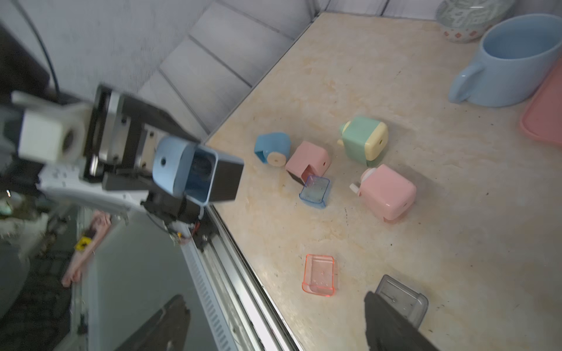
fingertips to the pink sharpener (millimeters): 341
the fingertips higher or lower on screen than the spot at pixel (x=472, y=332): higher
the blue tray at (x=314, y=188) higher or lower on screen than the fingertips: higher
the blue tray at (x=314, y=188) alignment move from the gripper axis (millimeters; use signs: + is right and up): (+80, -111)
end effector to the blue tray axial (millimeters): 329
